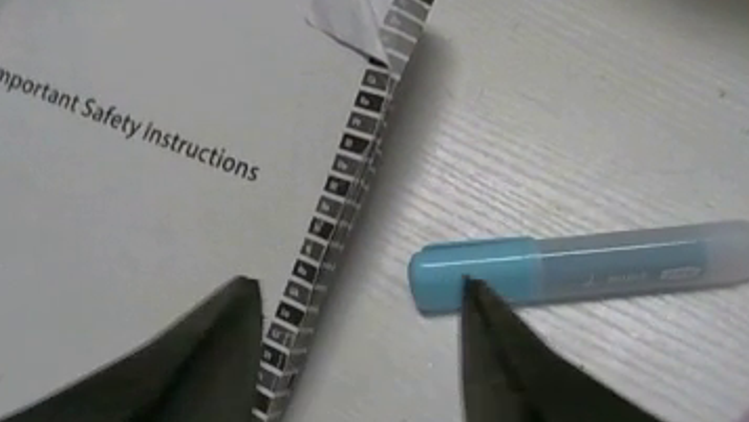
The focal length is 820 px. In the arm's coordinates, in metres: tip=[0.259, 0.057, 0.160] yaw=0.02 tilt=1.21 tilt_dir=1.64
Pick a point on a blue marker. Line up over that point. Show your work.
Blue marker: pixel (527, 269)
Spot straight below the gripper: (432, 387)
Error right in the image ≈ 0.034 m
Error up in the image ≈ 0.036 m
Image right, in the arm's axes = (cos(yaw), sin(yaw)) = (cos(0.02), sin(0.02)) = (1.000, 0.020)
Image up, in the arm's axes = (-sin(yaw), cos(yaw)) = (-0.020, 1.000)
Move = error right · image right + error up · image up = 0.034 · (1.000, 0.020) + 0.036 · (-0.020, 1.000) = (0.033, 0.037) m
New position = tip + move = (0.259, 0.057) + (0.033, 0.037) = (0.292, 0.094) m
Length of the move = √(0.033² + 0.037²) = 0.050 m
Lined up to begin with (within 0.02 m)? 0.050 ≥ 0.02, so no
